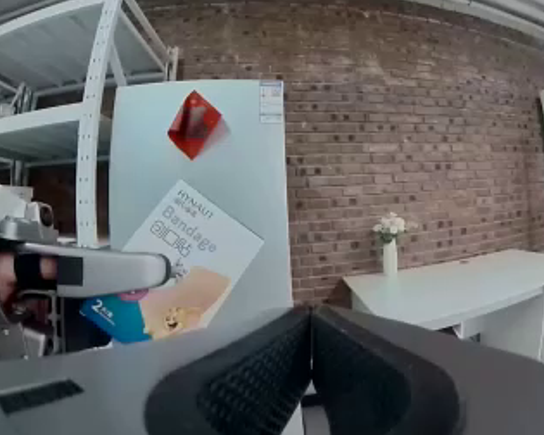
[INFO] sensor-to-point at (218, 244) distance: 0.22 meters.
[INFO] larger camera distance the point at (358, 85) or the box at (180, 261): The point at (358, 85).
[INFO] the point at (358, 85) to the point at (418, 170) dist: 0.60 meters.
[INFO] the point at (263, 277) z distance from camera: 0.73 meters.
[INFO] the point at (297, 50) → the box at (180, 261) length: 1.46 meters.
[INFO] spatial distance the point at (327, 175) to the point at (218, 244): 1.18 meters.
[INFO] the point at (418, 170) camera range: 1.32 meters.
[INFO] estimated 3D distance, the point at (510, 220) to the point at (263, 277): 1.72 meters.
